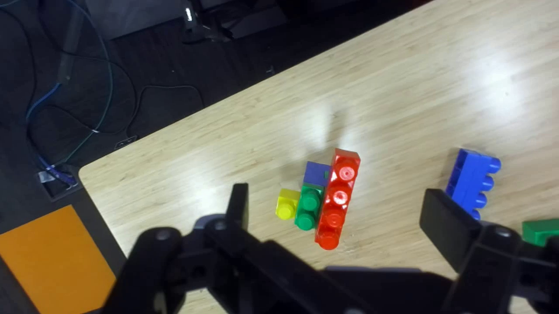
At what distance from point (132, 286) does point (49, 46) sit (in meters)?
1.843

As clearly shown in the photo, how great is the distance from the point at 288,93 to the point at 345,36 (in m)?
0.894

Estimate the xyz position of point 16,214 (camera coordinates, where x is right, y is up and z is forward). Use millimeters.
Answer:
(-1494, -317, 1820)

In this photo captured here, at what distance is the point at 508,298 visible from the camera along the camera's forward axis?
7.9 centimetres

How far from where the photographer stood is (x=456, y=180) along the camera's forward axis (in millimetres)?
527

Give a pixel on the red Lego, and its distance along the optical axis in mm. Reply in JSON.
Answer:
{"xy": [337, 200], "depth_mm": 407}

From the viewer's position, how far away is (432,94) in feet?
1.704

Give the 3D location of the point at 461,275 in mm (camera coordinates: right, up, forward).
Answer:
(49, -32, 87)

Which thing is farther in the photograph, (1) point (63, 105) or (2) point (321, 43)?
(1) point (63, 105)

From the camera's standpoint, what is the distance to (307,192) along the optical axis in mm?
472

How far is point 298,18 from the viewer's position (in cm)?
130.9

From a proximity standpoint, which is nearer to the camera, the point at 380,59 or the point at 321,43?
the point at 380,59

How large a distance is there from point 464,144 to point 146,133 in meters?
1.400

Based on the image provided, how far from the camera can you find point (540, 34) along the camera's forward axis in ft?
1.562

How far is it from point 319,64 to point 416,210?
12.31 inches

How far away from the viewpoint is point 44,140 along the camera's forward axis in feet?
5.428

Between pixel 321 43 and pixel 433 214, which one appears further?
pixel 321 43

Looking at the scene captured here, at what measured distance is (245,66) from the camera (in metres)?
1.399
